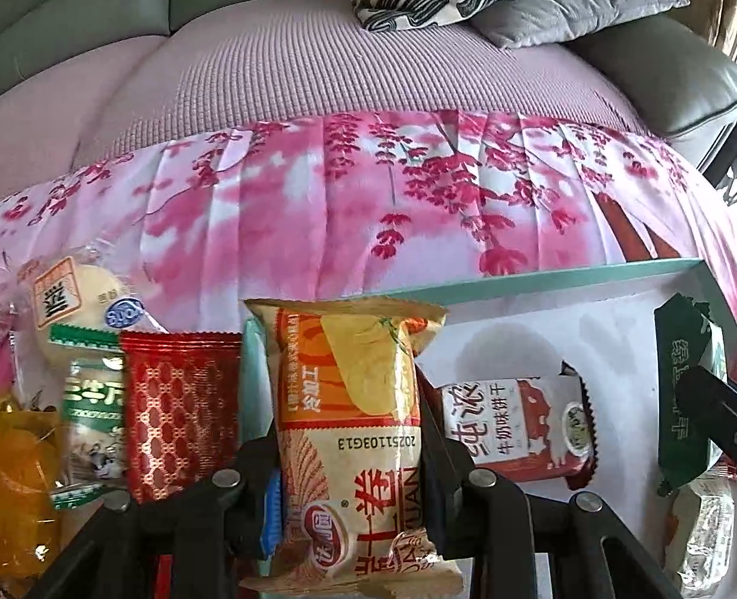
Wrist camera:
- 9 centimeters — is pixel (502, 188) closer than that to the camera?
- No.
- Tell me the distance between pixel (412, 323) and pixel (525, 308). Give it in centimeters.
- 9.0 centimeters.
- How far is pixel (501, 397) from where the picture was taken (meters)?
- 0.125 meters.
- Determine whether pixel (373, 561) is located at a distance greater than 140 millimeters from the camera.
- No.
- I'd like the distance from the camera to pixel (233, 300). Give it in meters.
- 0.171 meters.
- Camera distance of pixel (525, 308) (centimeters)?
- 17.0 centimeters.
